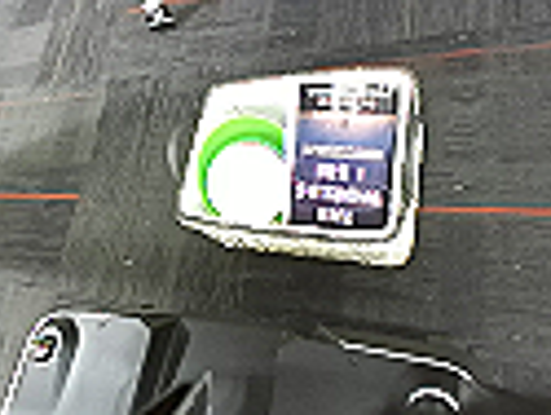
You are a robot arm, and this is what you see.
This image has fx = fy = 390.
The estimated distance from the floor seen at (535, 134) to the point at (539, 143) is 0.7 in.
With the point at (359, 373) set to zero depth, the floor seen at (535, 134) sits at 10.0 in.
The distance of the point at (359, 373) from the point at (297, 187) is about 12.7 in.
